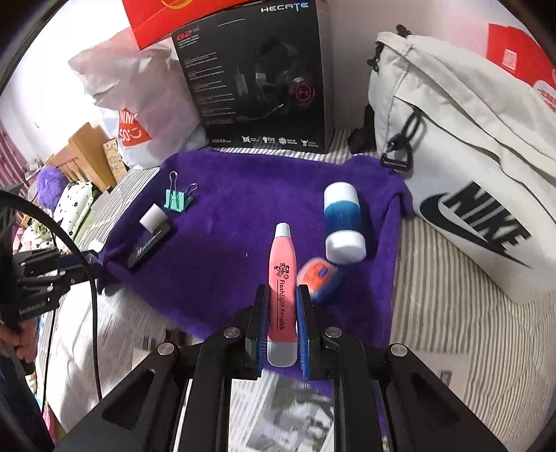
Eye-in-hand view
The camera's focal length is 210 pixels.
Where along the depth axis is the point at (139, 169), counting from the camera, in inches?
14.8 inches or so.
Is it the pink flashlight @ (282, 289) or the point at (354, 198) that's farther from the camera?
The point at (354, 198), it's more distant.
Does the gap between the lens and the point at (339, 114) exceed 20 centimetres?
yes
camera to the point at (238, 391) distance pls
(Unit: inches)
Looks like 5.8 inches.
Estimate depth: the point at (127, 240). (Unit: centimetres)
24.3 centimetres.
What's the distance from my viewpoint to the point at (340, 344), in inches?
2.7 inches, roughly.
